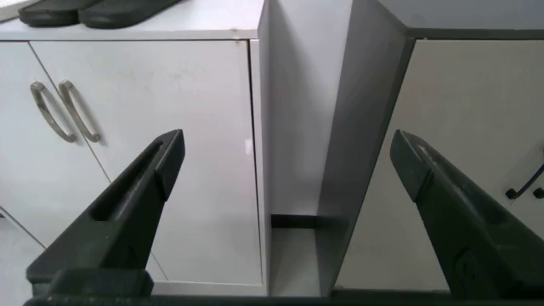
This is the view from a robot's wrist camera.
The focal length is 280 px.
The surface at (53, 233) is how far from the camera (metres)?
Maybe 0.576m.
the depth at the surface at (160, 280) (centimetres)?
Depth: 74.7cm.
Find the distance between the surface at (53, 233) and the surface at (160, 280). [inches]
About 11.5in.
